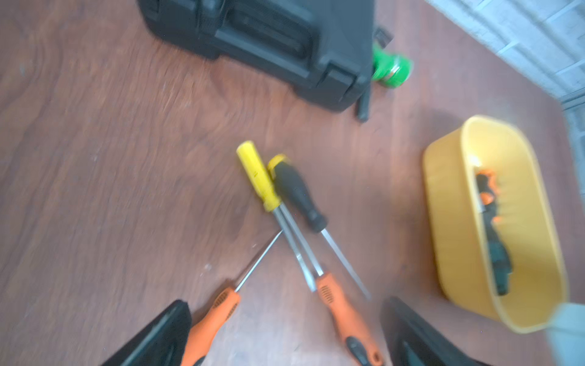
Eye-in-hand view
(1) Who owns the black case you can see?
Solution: I can't tell from the photo.
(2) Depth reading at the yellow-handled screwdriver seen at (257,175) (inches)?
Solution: 8 inches.
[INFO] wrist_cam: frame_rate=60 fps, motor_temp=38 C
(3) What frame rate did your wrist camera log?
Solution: 60 fps
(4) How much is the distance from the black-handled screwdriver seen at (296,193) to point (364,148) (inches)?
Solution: 5 inches.
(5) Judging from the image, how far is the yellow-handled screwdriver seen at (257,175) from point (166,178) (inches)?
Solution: 3 inches.
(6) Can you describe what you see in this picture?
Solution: Several screwdrivers lie on a brown wood-grain surface, with a black plastic case behind them and a yellow bin holding a dark-handled tool to the right.
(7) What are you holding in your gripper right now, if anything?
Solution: Nothing; the gripper is empty.
